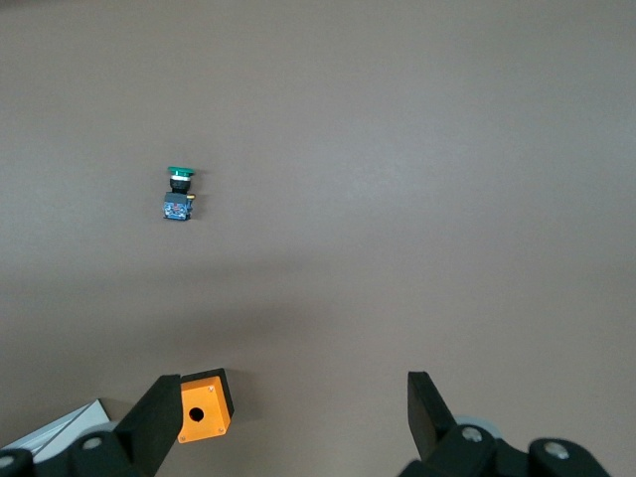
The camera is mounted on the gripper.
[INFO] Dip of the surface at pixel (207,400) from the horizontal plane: 2°
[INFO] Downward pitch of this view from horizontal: 85°
